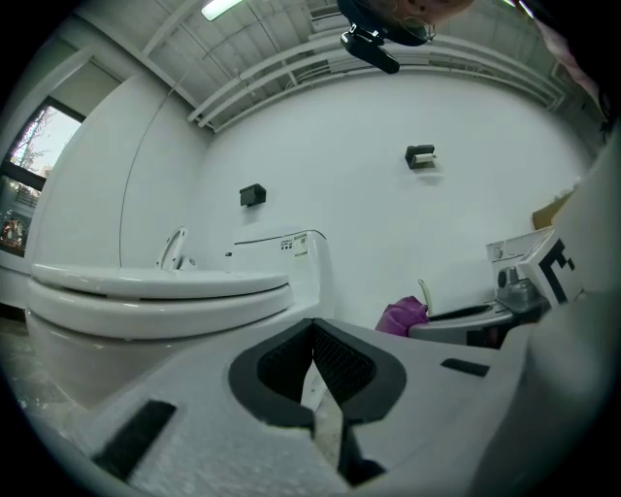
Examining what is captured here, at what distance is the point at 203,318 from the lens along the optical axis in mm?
107

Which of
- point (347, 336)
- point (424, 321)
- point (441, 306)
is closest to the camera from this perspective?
point (347, 336)

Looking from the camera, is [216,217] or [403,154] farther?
[216,217]

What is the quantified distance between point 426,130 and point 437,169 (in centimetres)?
37.5

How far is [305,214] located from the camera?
874mm

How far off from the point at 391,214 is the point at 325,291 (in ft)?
1.85

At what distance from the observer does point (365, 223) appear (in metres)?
0.74

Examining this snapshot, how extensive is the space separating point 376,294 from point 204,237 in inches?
57.24

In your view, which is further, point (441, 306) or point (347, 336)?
point (441, 306)

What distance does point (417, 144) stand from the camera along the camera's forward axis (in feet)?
2.33

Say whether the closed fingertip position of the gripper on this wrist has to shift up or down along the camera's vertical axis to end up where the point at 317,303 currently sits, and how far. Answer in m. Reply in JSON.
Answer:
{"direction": "down", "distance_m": 0.089}

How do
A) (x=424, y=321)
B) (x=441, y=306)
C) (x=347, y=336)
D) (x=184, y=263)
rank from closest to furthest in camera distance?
(x=347, y=336)
(x=424, y=321)
(x=441, y=306)
(x=184, y=263)

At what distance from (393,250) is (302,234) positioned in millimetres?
479

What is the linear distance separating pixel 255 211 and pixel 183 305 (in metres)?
1.02

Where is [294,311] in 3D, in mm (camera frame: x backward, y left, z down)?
(-248, 28, 115)

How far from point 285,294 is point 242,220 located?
960 millimetres

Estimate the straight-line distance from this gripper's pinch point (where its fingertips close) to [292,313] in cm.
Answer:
14.4

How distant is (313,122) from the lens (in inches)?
40.69

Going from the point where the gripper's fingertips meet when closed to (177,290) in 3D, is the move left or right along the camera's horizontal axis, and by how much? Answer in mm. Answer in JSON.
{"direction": "left", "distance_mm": 120}

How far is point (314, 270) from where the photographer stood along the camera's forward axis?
0.42 metres

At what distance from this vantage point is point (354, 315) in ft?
2.19

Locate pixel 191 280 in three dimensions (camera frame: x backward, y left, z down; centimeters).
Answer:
(-11.4, 11.2, 3.1)

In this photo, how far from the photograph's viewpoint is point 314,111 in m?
1.07

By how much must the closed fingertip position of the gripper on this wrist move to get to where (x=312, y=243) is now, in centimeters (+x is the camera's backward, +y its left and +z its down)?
(-35.1, -0.1, -6.6)

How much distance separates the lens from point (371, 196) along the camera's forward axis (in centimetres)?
75.7

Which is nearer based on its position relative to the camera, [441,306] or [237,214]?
[441,306]

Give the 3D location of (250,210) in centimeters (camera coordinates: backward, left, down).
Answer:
(-103.8, 44.7, -28.0)
